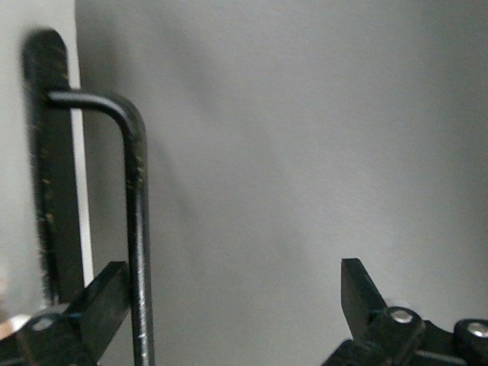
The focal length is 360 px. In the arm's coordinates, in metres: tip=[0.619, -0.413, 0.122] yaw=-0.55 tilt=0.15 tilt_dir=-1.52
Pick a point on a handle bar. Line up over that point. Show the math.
Handle bar: pixel (135, 226)
Going straight down, the gripper lands at: (233, 190)
Gap right in the picture ≈ -0.040 m
Gap up in the picture ≈ 0.034 m, ignoring height (the point only appears below the landing spot because of the viewpoint)
Picture right, in the arm's axes = (cos(yaw), sin(yaw)) = (cos(-0.55), sin(-0.55)) = (0.853, -0.523)
Picture up, in the arm's axes = (-sin(yaw), cos(yaw)) = (0.523, 0.853)
Move = gap right × picture right + gap up × picture up = -0.040 × (0.853, -0.523) + 0.034 × (0.523, 0.853) = (-0.016, 0.050) m
Goal = tip + move = (0.619, -0.413) + (-0.016, 0.050) = (0.603, -0.363) m
Length of the move = √((-0.016)² + 0.050²) = 0.052 m
Lined up to begin with (within 0.02 m)? 0.052 ≥ 0.02, so no
